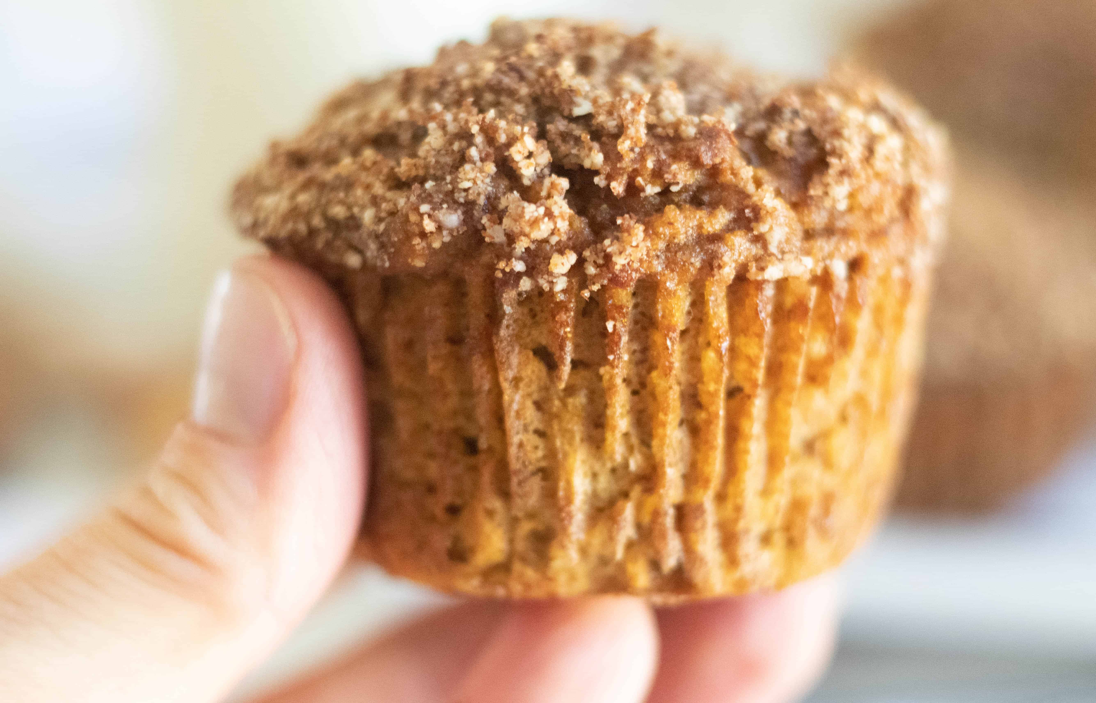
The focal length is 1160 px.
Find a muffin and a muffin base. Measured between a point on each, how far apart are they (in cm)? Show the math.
Muffin: at (616, 305), depth ≈ 10.6 cm
Muffin base: at (636, 428), depth ≈ 11.4 cm
Difference across the image ≈ 1.2 cm
Depth difference = 11.4 - 10.6 = 0.8 cm
Straight-line distance = √(difference across the image² + depth difference²) = √(1.2² + 0.8²) = 1.4 cm
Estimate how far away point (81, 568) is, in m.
0.112
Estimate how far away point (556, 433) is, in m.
0.113
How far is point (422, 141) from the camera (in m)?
0.110
